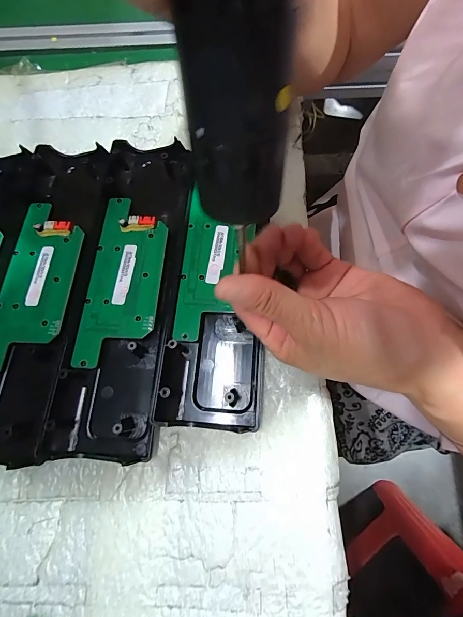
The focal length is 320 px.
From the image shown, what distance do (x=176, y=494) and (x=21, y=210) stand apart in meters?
0.26

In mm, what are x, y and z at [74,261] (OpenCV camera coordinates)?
(-123, -40, 253)

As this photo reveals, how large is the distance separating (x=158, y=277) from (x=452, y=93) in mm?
203

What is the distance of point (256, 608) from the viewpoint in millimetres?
196

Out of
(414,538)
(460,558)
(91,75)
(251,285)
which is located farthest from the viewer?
(414,538)

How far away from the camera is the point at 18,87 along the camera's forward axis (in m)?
0.33

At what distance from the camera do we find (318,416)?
221 mm

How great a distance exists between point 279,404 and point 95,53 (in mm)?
424

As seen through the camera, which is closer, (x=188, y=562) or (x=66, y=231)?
(x=188, y=562)

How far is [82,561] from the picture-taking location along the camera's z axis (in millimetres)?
211

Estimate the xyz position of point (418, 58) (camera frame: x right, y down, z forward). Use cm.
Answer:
(9.4, -12.6, 14.5)

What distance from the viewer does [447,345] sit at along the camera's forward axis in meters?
0.16

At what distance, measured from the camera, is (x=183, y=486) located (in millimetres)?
217

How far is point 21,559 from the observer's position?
213 mm

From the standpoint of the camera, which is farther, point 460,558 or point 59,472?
point 460,558

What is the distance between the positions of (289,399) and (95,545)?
14.6 cm

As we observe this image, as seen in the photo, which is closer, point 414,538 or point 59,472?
point 59,472

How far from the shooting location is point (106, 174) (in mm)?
272

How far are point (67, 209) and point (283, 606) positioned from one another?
312 millimetres

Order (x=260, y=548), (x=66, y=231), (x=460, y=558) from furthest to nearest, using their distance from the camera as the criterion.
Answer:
1. (x=460, y=558)
2. (x=66, y=231)
3. (x=260, y=548)

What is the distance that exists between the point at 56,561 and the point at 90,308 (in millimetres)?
155

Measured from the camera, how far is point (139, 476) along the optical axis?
0.721 ft

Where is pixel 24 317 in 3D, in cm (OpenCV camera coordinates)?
(-15.2, 0.4, 24.3)
